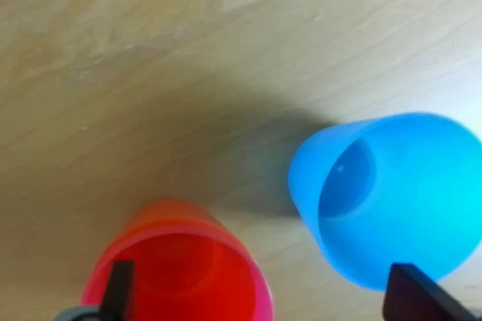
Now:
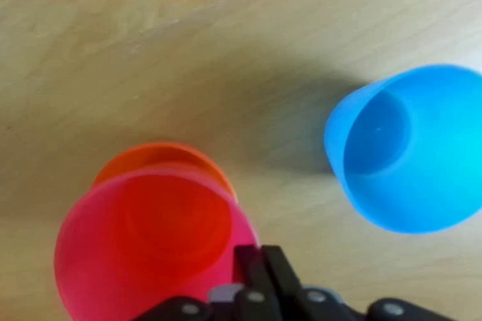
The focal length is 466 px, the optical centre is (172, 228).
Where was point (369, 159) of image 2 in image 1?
[333, 203]
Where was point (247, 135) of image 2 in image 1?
[207, 173]
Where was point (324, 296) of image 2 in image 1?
on the gripper
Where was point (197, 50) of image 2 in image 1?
[152, 80]
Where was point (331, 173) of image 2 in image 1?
[297, 216]
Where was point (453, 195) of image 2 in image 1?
[427, 247]
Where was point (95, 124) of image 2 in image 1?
[36, 157]
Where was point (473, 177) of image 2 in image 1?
[448, 230]
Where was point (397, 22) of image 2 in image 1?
[363, 61]
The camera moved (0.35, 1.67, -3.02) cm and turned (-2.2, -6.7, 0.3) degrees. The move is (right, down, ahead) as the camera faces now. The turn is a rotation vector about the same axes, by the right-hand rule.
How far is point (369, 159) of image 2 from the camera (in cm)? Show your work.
Match in image 1: (333, 203)
Lens distortion: small
Corrected for the turn = (333, 203) rotated by (2.2, 6.7, -0.3) degrees = (397, 182)
Shift in x = 397 − 369 = 28 px
Pixels from centre = 397 − 172 = 225 px
Depth = (focal length × move right − pixels from centre × move ahead) / shift = (466 × 0.35 − 225 × (-3.02)) / 28 = (163.1 − (-679.5)) / 28 = 842.6 / 28 = 30.1 cm
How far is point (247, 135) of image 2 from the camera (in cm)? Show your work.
Match in image 1: (207, 173)
Lens distortion: small
Corrected for the turn = (207, 173) rotated by (2.2, 6.7, -0.3) degrees = (263, 153)
Shift in y = 153 − 135 = 18 px
Pixels from centre = 153 − 228 = -75 px
Depth = (focal length × move down − pixels from centre × move ahead) / shift = (466 × 1.67 − (-75) × (-3.02)) / 18 = (778.22 − 226.5) / 18 = 551.72 / 18 = 30.7 cm
